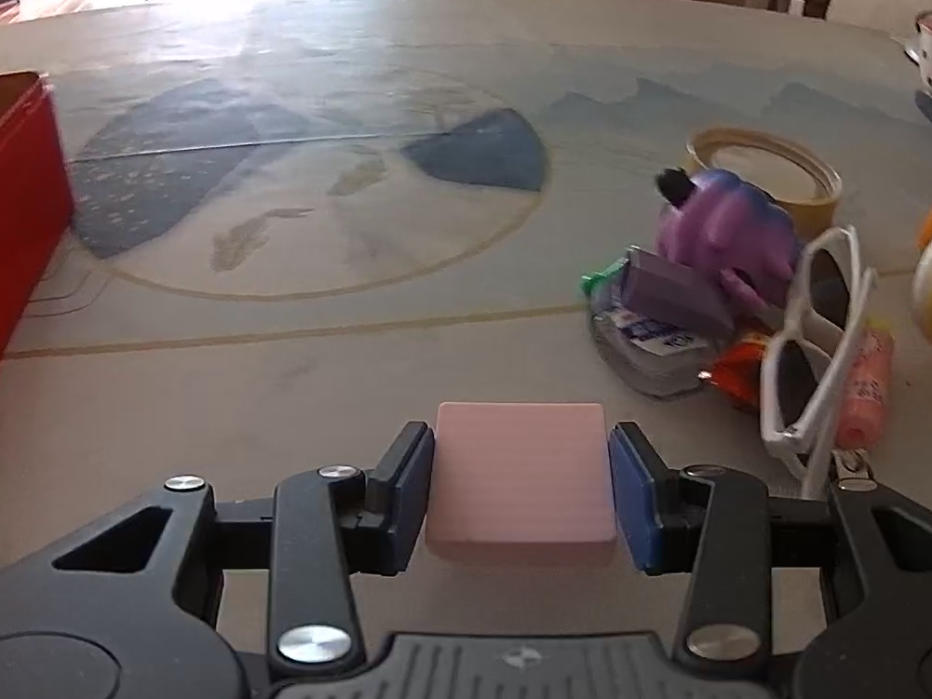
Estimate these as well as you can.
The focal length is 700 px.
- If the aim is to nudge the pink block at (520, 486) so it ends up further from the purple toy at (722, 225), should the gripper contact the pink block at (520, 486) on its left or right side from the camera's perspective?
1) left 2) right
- 2)
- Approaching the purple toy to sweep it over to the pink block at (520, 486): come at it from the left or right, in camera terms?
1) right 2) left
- 1)
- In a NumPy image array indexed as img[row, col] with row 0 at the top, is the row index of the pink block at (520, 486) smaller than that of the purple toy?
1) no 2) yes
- 1)
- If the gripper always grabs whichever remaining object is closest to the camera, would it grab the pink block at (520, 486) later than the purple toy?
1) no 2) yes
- 1)
